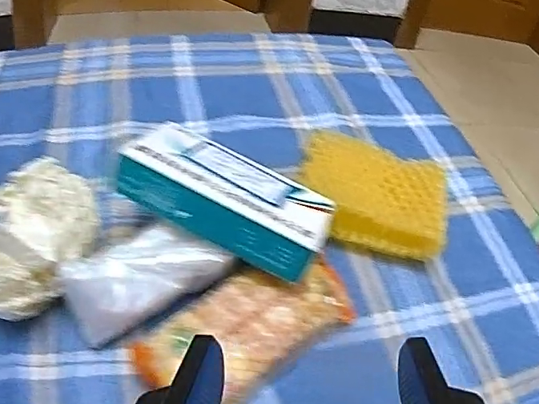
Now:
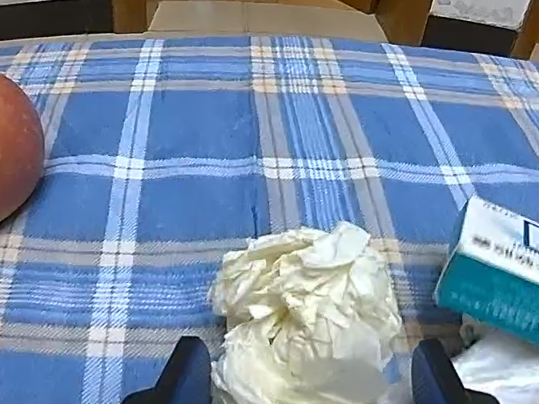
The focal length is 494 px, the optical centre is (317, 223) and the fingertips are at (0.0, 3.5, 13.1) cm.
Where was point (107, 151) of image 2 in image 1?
out of view
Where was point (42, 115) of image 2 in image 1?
out of view
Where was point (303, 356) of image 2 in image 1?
out of view
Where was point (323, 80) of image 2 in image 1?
[112, 70]
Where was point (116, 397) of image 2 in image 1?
out of view
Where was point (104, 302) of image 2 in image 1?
out of view
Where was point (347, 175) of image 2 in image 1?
[108, 134]
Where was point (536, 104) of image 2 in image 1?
[299, 68]
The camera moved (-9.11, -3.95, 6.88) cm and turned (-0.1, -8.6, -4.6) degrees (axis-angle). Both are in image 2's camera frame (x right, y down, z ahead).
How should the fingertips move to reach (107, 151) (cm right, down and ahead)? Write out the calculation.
Same point in image 1: out of view, so can't triangulate
Estimated depth ≈ 20.9 cm
Right of the camera ≈ -9.5 cm
Down from the camera ≈ -3.3 cm
Offset = (right, down, depth) - fingertips = (-9.5, -3.3, 20.9) - (0.0, 3.5, 13.1) = (-9.5, -6.8, 7.8) cm
Would closing now pinch that exact spot? no
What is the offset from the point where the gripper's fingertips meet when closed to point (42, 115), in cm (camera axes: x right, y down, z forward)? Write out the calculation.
Same point in image 1: out of view, so can't triangulate
Estimated depth ≈ 22.1 cm
Right of the camera ≈ -14.1 cm
Down from the camera ≈ -5.5 cm
Offset = (right, down, depth) - fingertips = (-14.1, -5.5, 22.1) - (0.0, 3.5, 13.1) = (-14.1, -9.0, 9.0) cm
Would closing now pinch that exact spot? no
